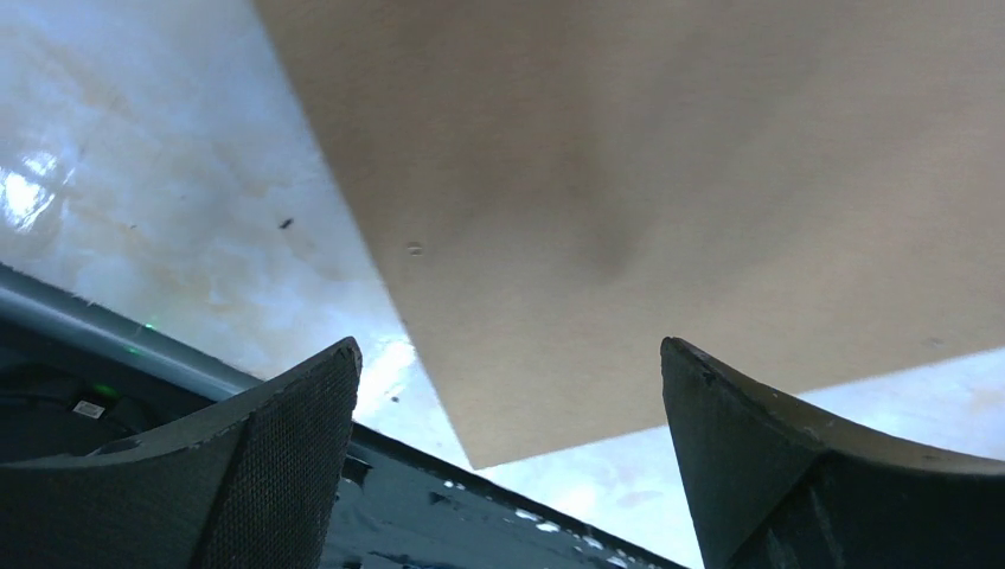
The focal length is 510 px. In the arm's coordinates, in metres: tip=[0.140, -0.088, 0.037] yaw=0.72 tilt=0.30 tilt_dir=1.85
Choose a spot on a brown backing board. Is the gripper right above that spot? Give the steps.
Brown backing board: pixel (703, 171)
Going straight down, the gripper lands at: (500, 298)
Gap right in the picture ≈ 0.060 m
Gap up in the picture ≈ 0.043 m
Picture right, in the arm's axes = (cos(yaw), sin(yaw)) = (cos(0.72), sin(0.72)) = (0.752, 0.659)
Picture up, in the arm's axes = (-sin(yaw), cos(yaw)) = (-0.659, 0.752)
Move = gap right × picture right + gap up × picture up = 0.060 × (0.752, 0.659) + 0.043 × (-0.659, 0.752) = (0.017, 0.072) m
Target = tip + move = (0.140, -0.088) + (0.017, 0.072) = (0.157, -0.016) m
Length of the move = √(0.017² + 0.072²) = 0.074 m
Lined up (within 0.02 m)? 0.074 ≥ 0.02, so no
